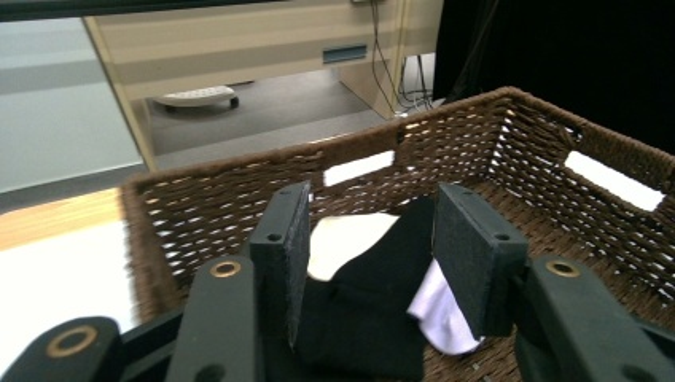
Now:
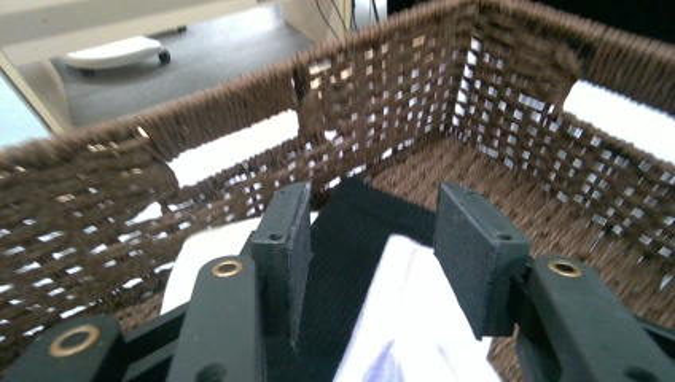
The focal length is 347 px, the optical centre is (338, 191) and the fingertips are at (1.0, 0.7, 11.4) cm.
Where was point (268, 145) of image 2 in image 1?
[374, 169]
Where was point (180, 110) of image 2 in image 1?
[341, 142]
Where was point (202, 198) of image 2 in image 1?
[333, 195]
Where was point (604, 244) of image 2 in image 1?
[592, 260]
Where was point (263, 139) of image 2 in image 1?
[372, 165]
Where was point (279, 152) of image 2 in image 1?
[380, 174]
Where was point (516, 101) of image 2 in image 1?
[534, 159]
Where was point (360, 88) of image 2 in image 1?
[432, 141]
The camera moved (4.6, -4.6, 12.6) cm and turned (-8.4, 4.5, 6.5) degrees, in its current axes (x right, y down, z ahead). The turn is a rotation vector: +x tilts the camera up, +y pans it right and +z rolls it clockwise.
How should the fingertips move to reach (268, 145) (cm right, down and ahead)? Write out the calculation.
Match in image 1: (374, 169)
Lens distortion: small
With the camera's turn undone = (374, 169) rotated by (8.4, -4.5, -6.5) degrees = (341, 115)
Shift in x = 341 - 268 = 73 px
Pixels from centre = 341 - 338 = 3 px
Depth = (focal length · move right - pixels from centre · move ahead) / shift = (347 · 4.6 - 3 · 12.6) / 73 = (1596.2 - 37.8) / 73 = 1558.4 / 73 = 21.3 cm
Right of the camera = (x - centre x) · depth / focal length = (268 - 338) · 21.3 / 347 = -4.3 cm
Down from the camera = (y - centre y) · depth / focal length = (145 - 191) · 21.3 / 347 = -2.8 cm
From the fingertips = (right, down, depth) - fingertips = (-4.3, -2.8, 21.3) - (1.0, 0.7, 11.4) = (-5.3, -3.5, 9.9) cm
Between the fingers? no
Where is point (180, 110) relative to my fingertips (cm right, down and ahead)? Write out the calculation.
Match in image 1: (341, 142)
Lens distortion: small
With the camera's turn undone = (341, 142) rotated by (8.4, -4.5, -6.5) degrees = (305, 90)
Shift in x = 305 - 180 = 125 px
Pixels from centre = 305 - 338 = -33 px
Depth = (focal length · move right - pixels from centre · move ahead) / shift = (347 · 4.6 - (-33) · 12.6) / 125 = (1596.2 - (-415.8)) / 125 = 2012 / 125 = 16.1 cm
Right of the camera = (x - centre x) · depth / focal length = (180 - 338) · 16.1 / 347 = -7.3 cm
Down from the camera = (y - centre y) · depth / focal length = (110 - 191) · 16.1 / 347 = -3.8 cm
From the fingertips = (right, down, depth) - fingertips = (-7.3, -3.8, 16.1) - (1.0, 0.7, 11.4) = (-8.3, -4.5, 4.7) cm
Between the fingers? no
